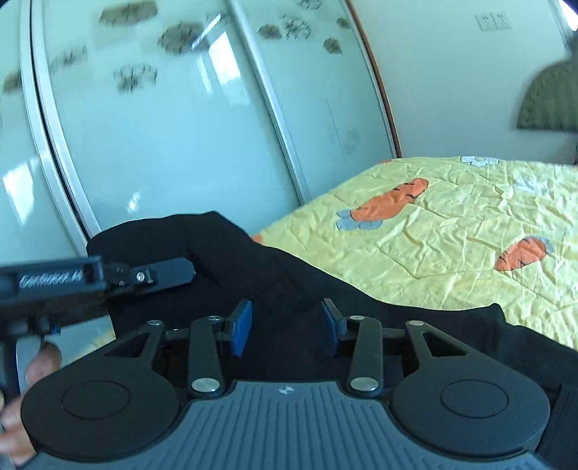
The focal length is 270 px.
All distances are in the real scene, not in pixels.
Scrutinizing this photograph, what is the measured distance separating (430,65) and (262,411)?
5.037ft

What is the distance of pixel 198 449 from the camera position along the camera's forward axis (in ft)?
0.120

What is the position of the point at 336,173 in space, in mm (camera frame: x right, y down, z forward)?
(218, -295, 1136)

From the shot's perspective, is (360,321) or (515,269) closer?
(360,321)

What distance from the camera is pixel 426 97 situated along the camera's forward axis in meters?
1.139

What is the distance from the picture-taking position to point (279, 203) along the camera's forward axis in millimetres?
1013

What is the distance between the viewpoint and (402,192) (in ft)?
1.552

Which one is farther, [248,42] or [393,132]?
[393,132]

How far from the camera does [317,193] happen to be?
42.41 inches

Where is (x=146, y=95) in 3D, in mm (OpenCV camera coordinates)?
(-421, -443, 654)

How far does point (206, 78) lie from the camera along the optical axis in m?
0.759

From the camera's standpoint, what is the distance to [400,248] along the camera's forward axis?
0.325 m

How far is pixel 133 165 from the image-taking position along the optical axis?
678 millimetres

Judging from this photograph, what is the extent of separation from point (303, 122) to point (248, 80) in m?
0.274

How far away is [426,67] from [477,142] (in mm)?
462

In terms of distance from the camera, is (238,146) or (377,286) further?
(238,146)

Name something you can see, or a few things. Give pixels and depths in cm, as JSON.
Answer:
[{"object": "yellow bedspread", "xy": [451, 231], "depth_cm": 31.7}]

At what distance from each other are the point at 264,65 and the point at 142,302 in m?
0.970
